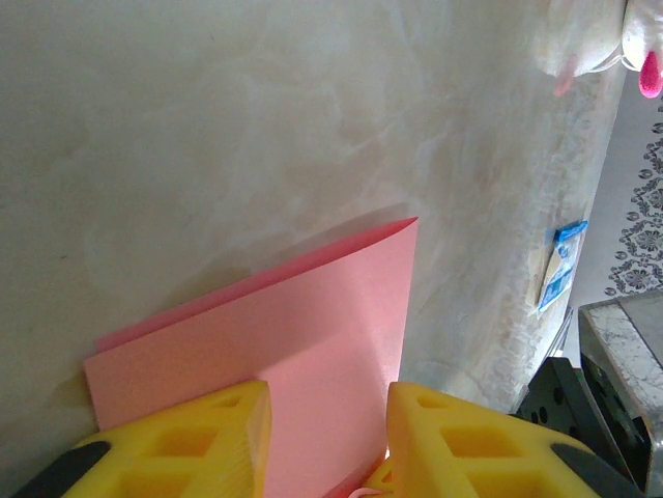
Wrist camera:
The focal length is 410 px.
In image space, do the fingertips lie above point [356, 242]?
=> No.
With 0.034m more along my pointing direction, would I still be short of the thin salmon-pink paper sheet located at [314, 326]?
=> No.
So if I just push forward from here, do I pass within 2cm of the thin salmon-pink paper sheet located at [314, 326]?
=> Yes.
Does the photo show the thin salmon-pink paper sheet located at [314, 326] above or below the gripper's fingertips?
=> Above.
